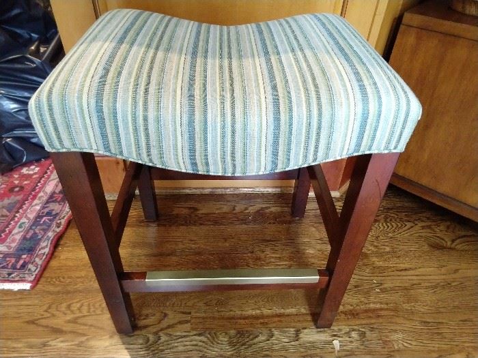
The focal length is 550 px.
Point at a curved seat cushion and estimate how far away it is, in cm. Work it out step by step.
Pixel: (223, 94)
Endpoints: (37, 91), (414, 97)
Apparent size = √((414 - 37)² + (97 - 91)²) = 377 px
Real size ≈ 50.6 cm
Depth = focal length · real size / apparent size = 550 · 50.6 / 377 = 73.8 cm
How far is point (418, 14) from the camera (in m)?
1.095
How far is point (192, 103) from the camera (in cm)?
71.8
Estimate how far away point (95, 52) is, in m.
0.773
